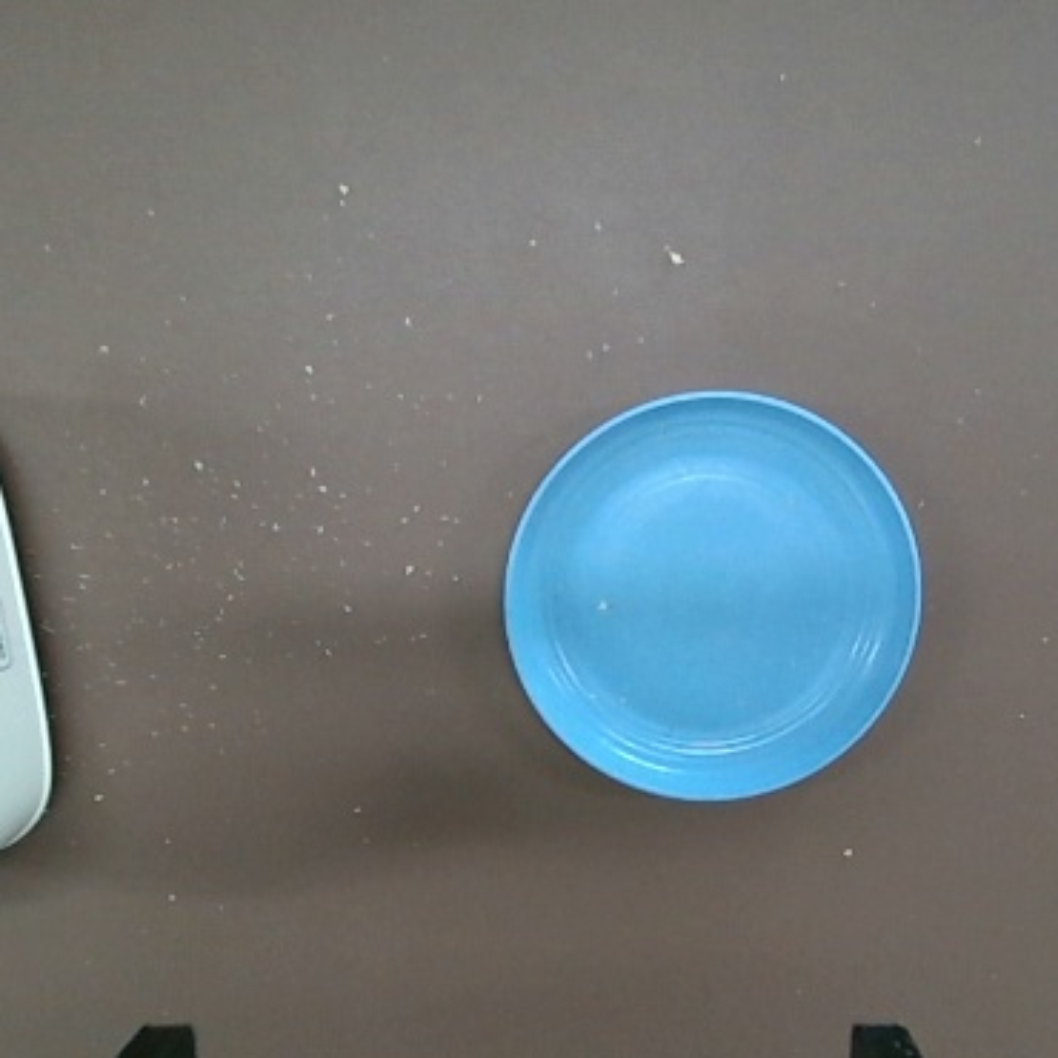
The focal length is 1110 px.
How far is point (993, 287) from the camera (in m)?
0.522
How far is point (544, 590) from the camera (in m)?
0.535
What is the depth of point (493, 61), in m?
0.493
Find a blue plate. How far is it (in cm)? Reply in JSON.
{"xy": [713, 573], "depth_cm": 54.0}
